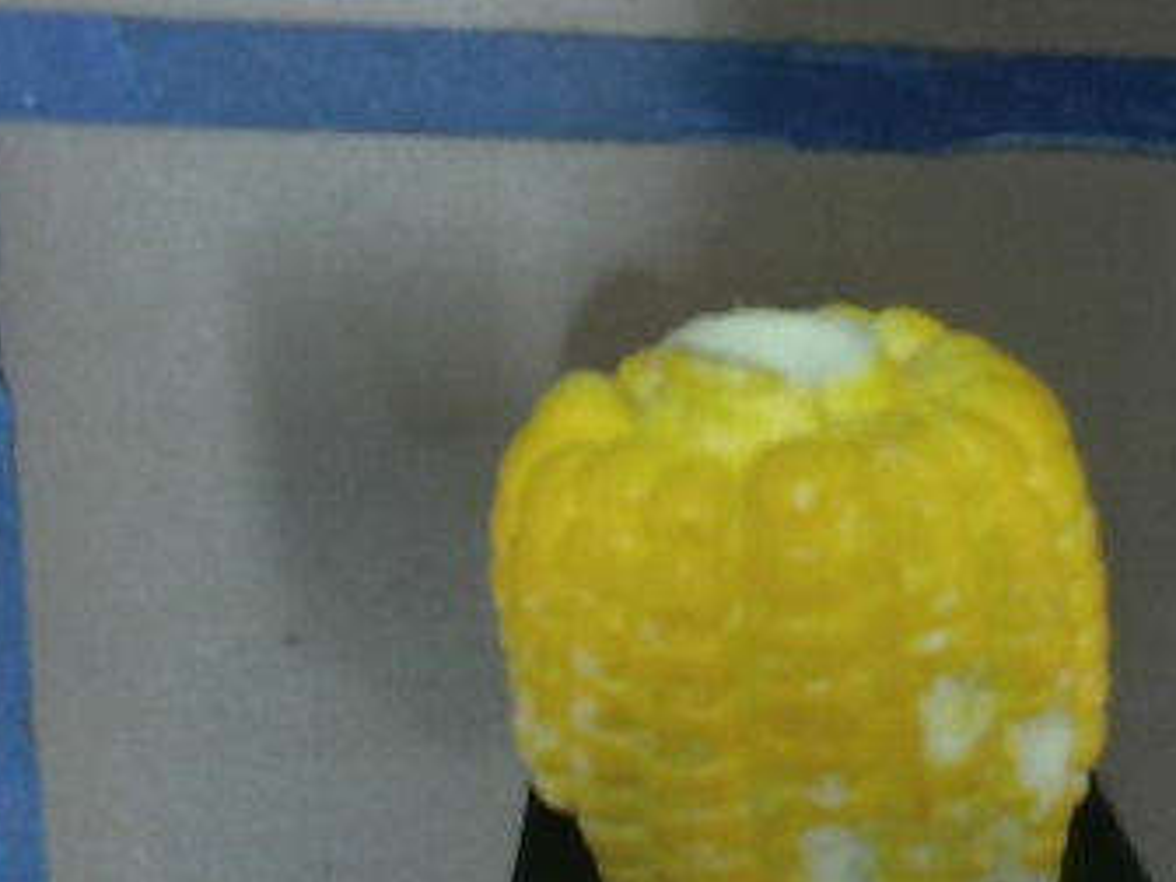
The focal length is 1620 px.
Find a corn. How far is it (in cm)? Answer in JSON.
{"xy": [799, 589], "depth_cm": 12.6}
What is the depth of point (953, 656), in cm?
12.8
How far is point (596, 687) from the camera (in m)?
0.131
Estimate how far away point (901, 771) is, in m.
0.129
